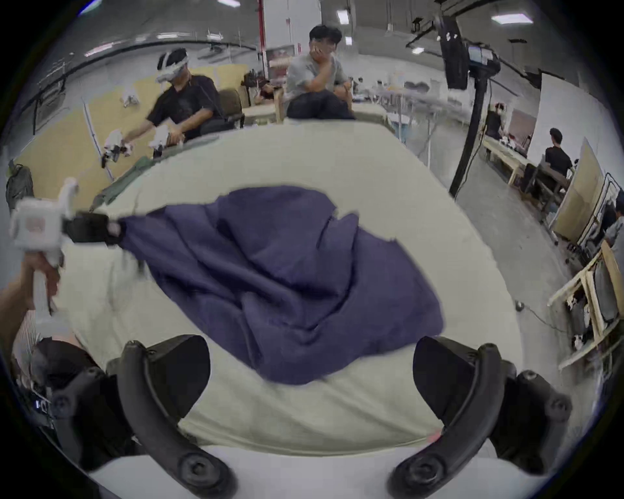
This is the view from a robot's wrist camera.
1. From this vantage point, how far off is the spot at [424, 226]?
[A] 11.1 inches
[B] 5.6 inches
A
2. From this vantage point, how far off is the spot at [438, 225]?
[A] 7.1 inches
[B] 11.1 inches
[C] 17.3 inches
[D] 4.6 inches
B
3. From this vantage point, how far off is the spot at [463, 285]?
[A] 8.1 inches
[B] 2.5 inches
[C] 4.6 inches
A
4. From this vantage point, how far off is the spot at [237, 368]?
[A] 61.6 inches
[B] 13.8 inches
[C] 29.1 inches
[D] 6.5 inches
D
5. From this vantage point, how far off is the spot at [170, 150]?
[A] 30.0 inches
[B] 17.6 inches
A
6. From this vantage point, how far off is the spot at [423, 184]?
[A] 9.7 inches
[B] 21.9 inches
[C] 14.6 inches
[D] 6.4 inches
C
